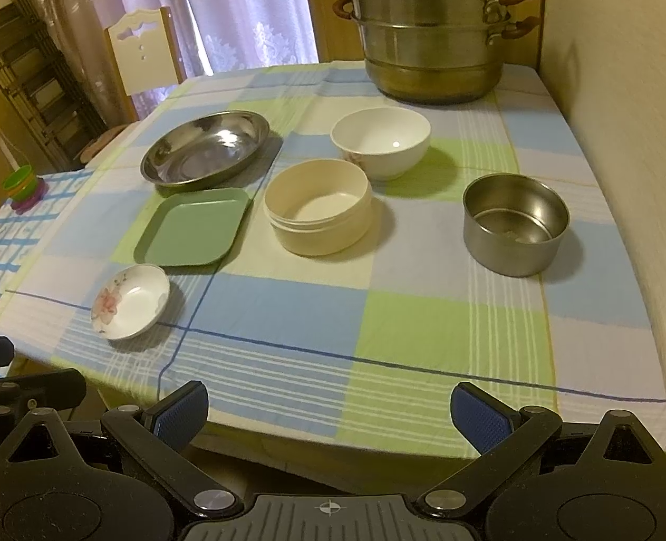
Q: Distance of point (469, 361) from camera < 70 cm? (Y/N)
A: Y
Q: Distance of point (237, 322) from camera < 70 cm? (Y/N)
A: Y
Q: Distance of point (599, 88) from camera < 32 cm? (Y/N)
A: N
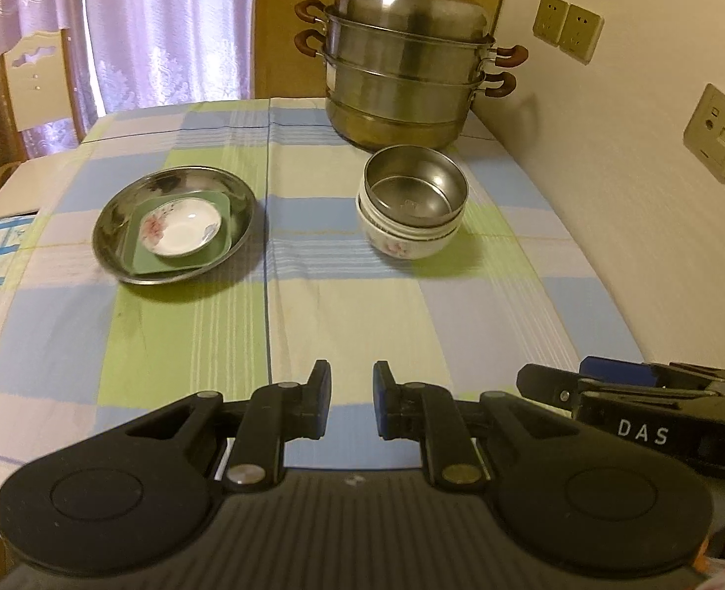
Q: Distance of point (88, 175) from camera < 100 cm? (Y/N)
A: Y
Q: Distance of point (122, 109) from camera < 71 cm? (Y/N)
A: N
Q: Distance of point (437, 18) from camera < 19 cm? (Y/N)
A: N
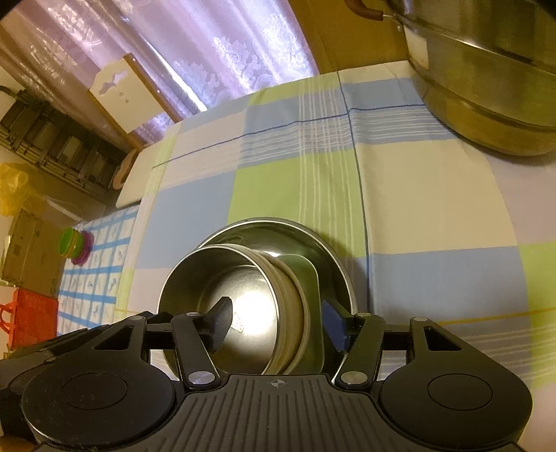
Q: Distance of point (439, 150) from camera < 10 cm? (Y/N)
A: N
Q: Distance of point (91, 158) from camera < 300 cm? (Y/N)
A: Y
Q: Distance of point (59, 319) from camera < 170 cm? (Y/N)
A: Y
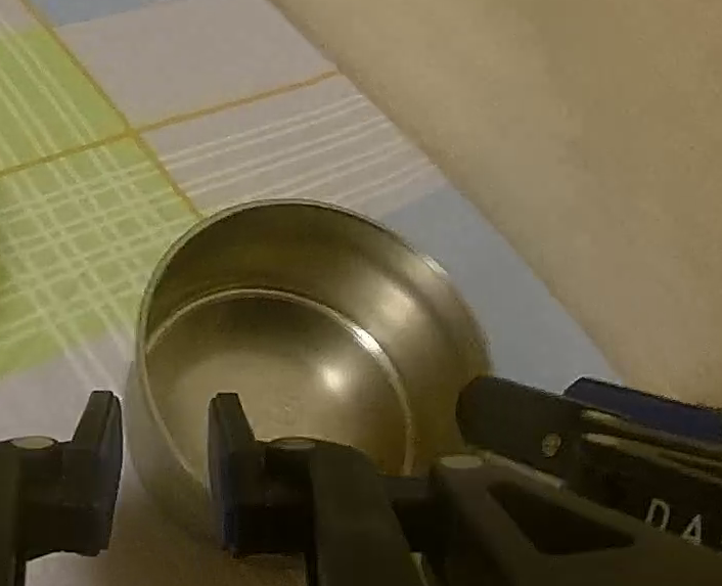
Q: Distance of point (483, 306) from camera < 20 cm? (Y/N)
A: N
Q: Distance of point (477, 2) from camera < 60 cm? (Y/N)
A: Y
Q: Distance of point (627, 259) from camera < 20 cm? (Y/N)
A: N
